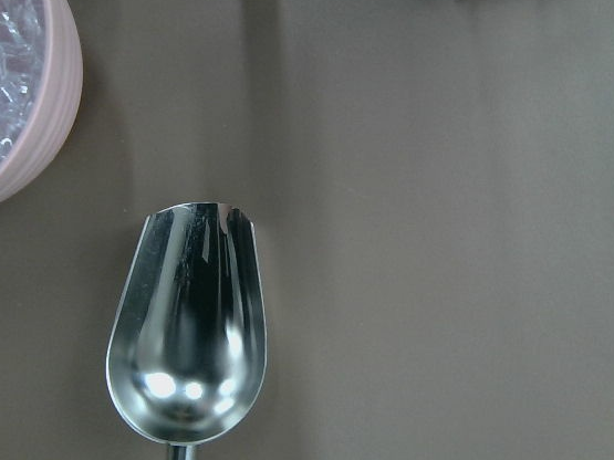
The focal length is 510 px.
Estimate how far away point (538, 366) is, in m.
0.334
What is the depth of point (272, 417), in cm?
34.5
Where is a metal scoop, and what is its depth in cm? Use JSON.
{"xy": [185, 361], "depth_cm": 31.3}
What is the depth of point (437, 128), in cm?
33.9
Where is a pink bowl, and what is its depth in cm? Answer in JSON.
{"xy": [42, 136], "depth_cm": 27.5}
